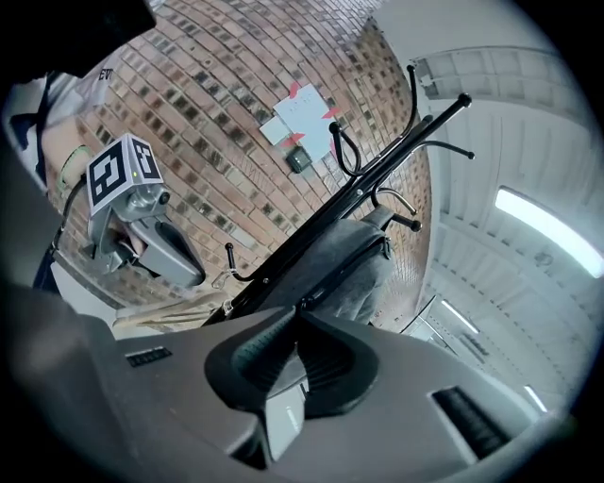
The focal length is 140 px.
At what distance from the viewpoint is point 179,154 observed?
38.1cm

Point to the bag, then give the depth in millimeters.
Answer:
(354, 259), 131 millimeters

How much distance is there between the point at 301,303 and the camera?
0.132 m

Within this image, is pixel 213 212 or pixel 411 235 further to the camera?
pixel 411 235

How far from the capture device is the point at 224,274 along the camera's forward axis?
305 mm

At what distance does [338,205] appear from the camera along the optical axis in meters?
0.262

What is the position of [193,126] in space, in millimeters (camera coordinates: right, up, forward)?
(-379, 401, 356)

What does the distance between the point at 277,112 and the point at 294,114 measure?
7.0 cm

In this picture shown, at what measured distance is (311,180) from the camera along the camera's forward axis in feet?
2.058

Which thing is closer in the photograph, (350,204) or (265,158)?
(350,204)

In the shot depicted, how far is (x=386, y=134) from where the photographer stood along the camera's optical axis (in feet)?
2.089

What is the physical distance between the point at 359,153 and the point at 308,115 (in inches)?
14.83

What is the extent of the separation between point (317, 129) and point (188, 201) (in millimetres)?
614

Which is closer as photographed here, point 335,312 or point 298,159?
point 335,312

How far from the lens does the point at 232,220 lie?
1.897ft

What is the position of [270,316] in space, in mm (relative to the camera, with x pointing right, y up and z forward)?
(-21, -54, 90)

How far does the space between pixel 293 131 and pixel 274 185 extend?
23.9 cm

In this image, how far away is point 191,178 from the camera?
43.9cm
